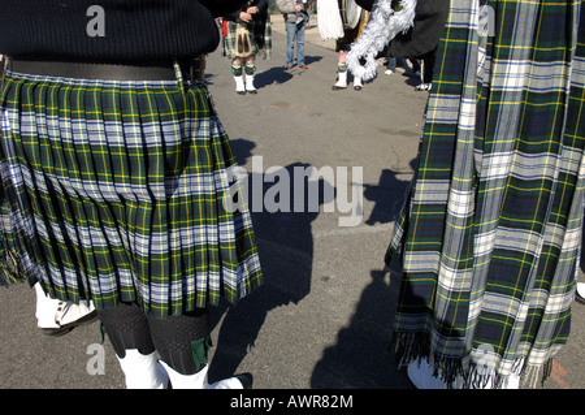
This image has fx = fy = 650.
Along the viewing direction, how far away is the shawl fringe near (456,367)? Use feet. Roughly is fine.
Around 5 ft
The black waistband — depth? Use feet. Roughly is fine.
Around 4 ft
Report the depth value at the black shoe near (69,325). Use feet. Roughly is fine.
Around 6 ft
